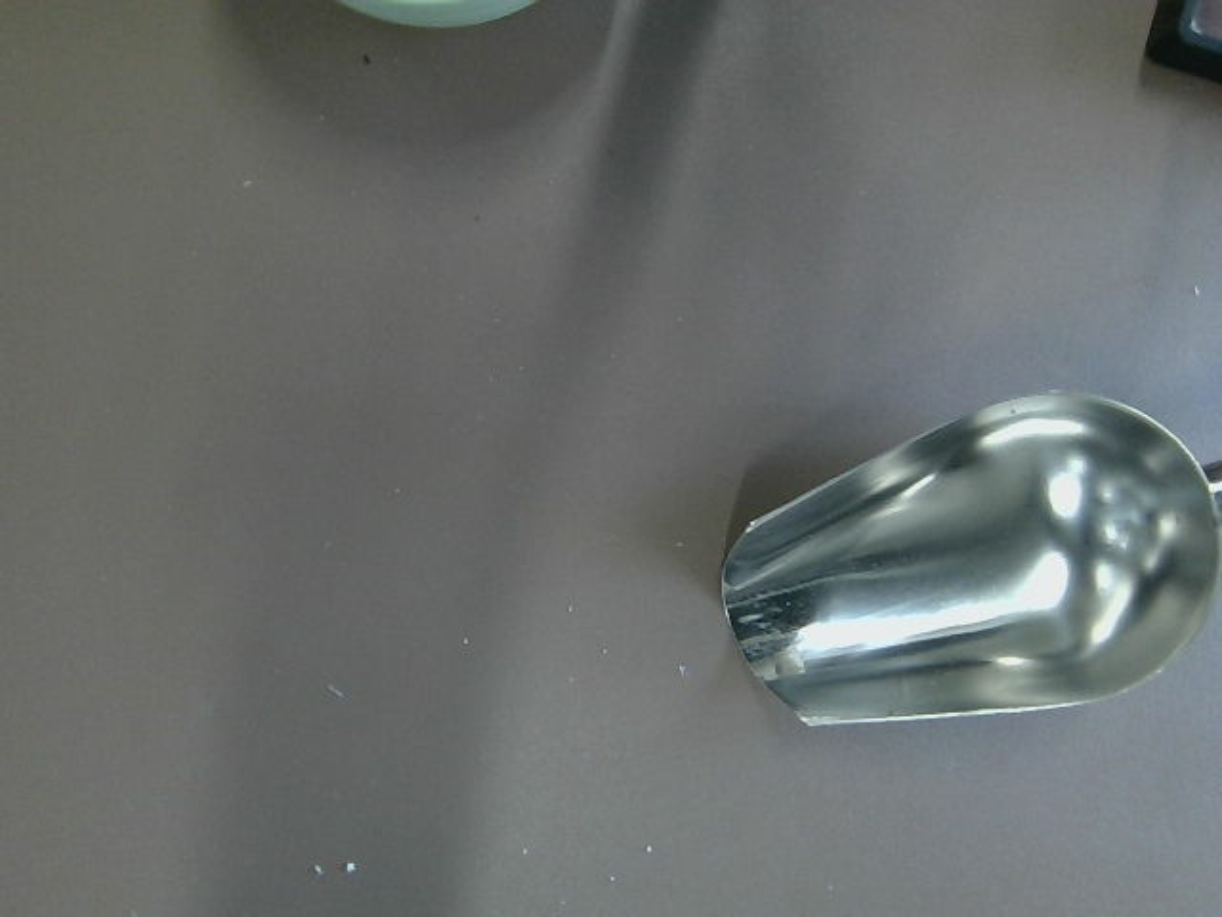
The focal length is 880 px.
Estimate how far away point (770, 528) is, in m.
0.29
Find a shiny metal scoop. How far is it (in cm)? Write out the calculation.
Pixel: (974, 564)
Opposite edges: (962, 418), (985, 713)
Span in pixels = √((985 − 962)² + (713 − 418)²) = 296 px
True span ≈ 9.6 cm
Depth = focal length × true span / span in pixels = 880 × 9.6 / 296 = 28.5 cm
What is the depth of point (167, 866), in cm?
29.9
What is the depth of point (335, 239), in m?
0.30
